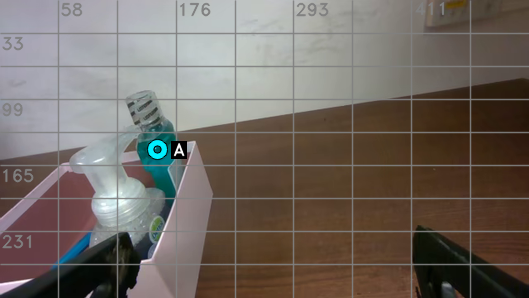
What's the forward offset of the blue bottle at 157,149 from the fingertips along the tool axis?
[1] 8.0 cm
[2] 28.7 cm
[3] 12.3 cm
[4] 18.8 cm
4
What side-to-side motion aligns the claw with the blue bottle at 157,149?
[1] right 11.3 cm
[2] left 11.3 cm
2
